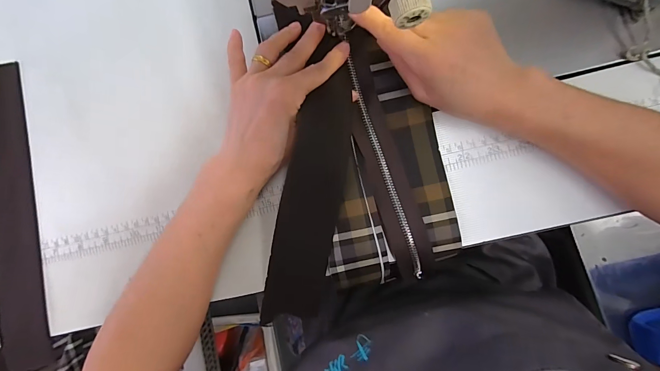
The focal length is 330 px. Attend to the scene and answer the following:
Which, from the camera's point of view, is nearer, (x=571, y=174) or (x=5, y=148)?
(x=571, y=174)

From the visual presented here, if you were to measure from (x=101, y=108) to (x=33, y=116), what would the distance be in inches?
2.71

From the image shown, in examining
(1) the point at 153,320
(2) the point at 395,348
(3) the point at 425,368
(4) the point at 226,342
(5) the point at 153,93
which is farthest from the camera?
(4) the point at 226,342

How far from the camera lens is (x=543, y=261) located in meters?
0.443

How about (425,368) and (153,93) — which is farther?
(153,93)

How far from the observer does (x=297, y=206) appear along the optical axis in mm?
264

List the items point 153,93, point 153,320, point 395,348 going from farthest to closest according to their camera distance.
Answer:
point 153,93, point 153,320, point 395,348

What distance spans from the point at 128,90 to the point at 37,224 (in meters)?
0.151

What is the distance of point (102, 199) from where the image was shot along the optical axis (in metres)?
0.300

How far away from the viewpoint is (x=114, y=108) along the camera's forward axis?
30.3cm

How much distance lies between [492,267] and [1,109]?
1.837ft

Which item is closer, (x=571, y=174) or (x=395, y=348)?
(x=395, y=348)

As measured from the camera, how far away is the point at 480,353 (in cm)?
18.9

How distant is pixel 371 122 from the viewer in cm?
28.2

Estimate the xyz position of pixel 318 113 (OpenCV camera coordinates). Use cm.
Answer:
(-0.9, -5.7, 25.7)

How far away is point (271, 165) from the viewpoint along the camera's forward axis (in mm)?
256

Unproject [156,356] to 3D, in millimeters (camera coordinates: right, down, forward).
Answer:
(-132, 130, 248)

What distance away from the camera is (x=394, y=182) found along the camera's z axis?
281 mm

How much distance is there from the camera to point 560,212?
282mm

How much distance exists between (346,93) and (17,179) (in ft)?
1.037

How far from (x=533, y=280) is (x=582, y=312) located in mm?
184

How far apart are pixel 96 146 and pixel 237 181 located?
160mm

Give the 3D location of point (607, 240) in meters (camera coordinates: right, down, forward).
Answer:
(0.428, 0.084, 0.501)
